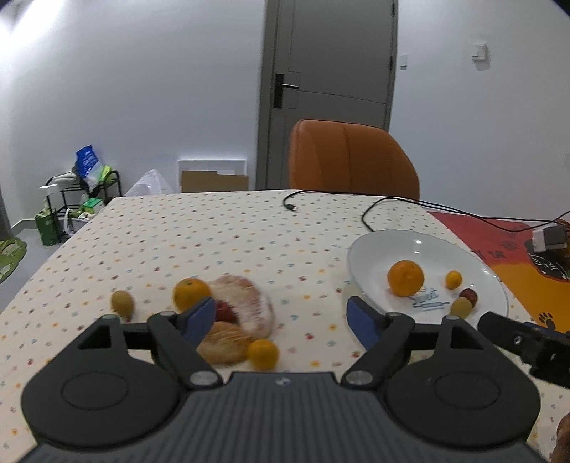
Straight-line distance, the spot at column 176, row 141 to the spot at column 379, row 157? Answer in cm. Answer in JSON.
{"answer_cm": 133.5}
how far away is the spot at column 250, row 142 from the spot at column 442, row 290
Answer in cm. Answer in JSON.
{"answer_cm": 155.5}
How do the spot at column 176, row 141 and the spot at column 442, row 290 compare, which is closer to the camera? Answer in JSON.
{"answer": "spot at column 442, row 290"}
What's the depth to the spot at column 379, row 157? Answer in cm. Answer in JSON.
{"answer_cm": 75.0}
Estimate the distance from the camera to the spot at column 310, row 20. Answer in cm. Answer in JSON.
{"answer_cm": 125.2}
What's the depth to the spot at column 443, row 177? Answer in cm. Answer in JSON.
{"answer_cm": 112.0}
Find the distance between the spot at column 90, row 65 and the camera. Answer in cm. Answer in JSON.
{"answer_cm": 117.5}
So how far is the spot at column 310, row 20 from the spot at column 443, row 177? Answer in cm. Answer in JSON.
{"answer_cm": 124.6}
